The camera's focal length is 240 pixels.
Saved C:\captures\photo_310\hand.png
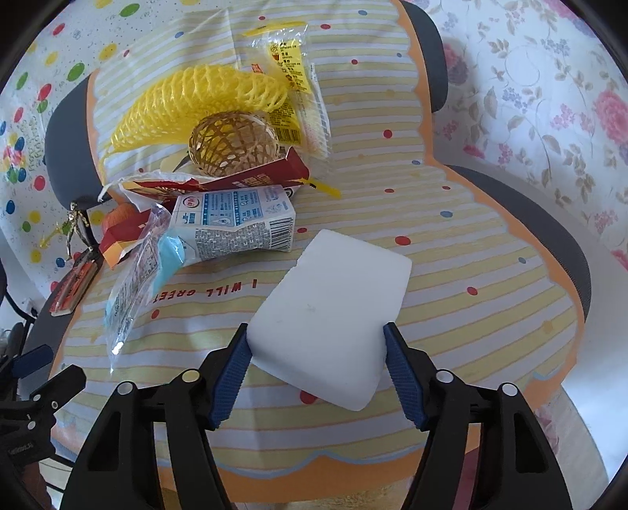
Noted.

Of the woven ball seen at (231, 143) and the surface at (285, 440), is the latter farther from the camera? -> nope
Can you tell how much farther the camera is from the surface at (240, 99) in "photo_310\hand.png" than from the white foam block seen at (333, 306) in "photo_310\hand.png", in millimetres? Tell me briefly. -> 41 millimeters farther.
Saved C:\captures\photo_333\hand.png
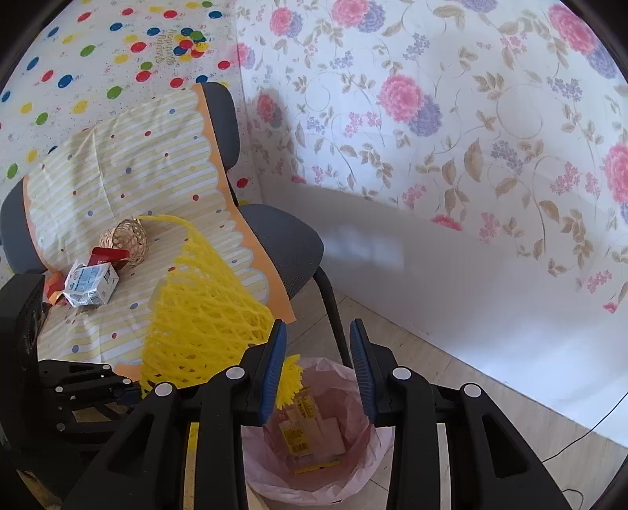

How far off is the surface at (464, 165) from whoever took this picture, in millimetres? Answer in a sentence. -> It's 382 millimeters away.
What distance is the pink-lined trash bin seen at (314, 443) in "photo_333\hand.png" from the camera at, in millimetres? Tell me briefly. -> 441 millimeters.
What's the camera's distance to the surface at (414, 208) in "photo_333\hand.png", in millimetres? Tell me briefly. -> Somewhere near 527 millimeters.
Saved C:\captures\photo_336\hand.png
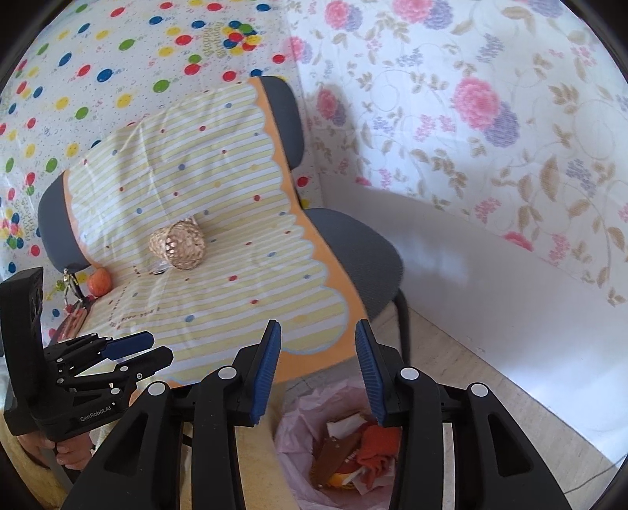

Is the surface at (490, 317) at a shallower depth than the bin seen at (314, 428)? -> nope
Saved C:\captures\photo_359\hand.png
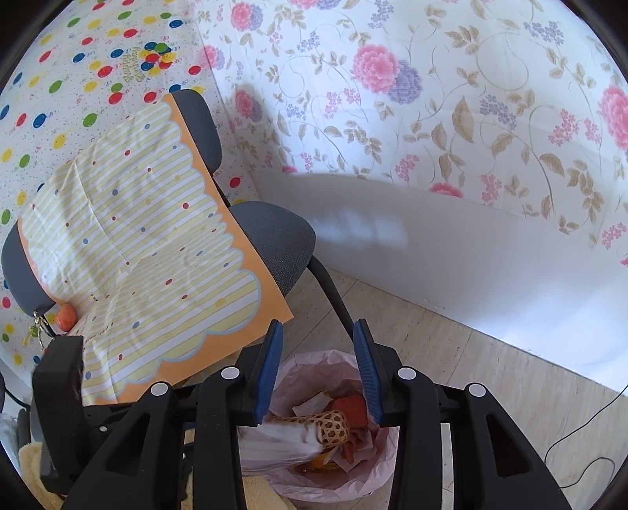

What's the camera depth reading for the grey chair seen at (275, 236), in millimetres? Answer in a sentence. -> The depth is 354 millimeters.
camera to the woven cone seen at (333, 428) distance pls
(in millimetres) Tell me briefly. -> Roughly 346 millimeters from the viewpoint.
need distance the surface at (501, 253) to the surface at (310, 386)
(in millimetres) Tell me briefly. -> Best guess: 503 millimeters.
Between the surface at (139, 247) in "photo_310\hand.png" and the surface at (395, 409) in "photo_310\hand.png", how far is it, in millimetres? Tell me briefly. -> Roughly 224 millimeters in a straight line.
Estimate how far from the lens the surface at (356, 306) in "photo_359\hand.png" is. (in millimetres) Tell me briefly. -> Estimated at 815 millimeters.
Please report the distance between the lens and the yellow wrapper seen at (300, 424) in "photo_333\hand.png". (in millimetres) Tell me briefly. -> 458 millimeters from the camera.
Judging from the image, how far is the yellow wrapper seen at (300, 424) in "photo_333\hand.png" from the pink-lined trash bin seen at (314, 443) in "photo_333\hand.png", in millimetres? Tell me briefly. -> Around 60 millimeters, point to point.
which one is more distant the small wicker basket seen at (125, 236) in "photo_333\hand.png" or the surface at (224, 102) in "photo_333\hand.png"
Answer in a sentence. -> The surface at (224, 102) in "photo_333\hand.png" is deeper.
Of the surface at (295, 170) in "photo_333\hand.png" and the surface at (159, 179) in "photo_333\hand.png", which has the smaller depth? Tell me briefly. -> Closer: the surface at (159, 179) in "photo_333\hand.png"
